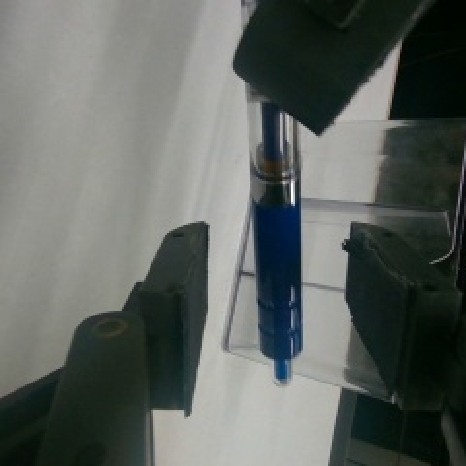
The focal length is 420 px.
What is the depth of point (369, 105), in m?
0.411
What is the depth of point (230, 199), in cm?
21.2
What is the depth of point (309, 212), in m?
0.210
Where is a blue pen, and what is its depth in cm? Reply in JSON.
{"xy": [276, 160], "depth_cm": 9.5}
